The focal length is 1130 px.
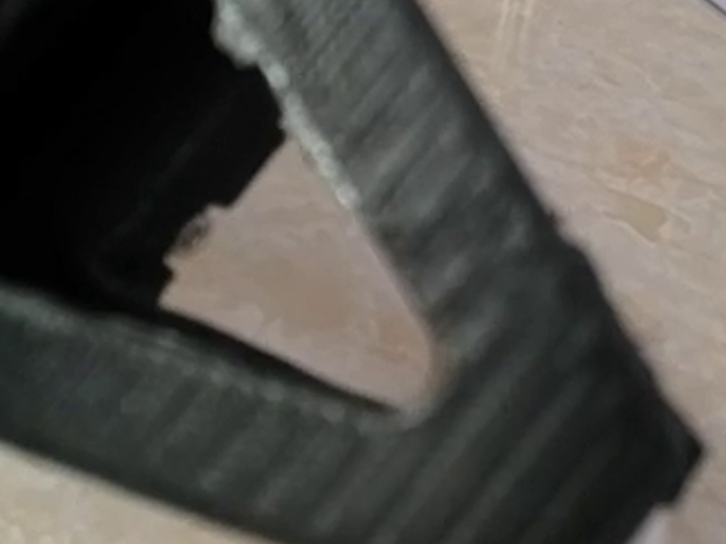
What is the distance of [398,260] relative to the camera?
66mm

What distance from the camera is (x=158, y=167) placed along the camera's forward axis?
0.380 feet

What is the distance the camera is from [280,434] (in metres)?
0.067

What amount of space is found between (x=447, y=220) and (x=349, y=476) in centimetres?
1.6

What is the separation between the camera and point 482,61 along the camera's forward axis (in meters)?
0.630

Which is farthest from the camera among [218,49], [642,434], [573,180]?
[573,180]

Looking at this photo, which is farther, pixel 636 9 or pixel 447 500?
pixel 636 9

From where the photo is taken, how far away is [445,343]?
0.065m

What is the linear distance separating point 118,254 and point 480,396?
62 mm

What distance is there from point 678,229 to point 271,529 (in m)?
0.496

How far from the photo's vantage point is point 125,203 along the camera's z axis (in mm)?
116

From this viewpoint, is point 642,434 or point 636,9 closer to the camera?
point 642,434

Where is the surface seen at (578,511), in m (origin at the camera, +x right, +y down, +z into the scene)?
(0.012, 0.014, 0.064)

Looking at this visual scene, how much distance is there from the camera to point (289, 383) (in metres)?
0.068

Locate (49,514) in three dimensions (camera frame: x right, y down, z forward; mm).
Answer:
(-108, 83, 384)

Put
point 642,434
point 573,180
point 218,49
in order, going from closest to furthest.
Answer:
point 642,434 < point 218,49 < point 573,180

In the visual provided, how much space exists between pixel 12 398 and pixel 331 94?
27mm

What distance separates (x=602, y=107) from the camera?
609 mm

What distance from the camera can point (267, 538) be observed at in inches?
2.63

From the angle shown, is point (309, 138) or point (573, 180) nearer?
point (309, 138)

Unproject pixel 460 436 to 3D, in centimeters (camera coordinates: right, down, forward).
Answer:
(0.6, 1.0, 6.5)

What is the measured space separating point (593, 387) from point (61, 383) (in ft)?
0.104

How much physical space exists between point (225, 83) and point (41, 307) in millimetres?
53
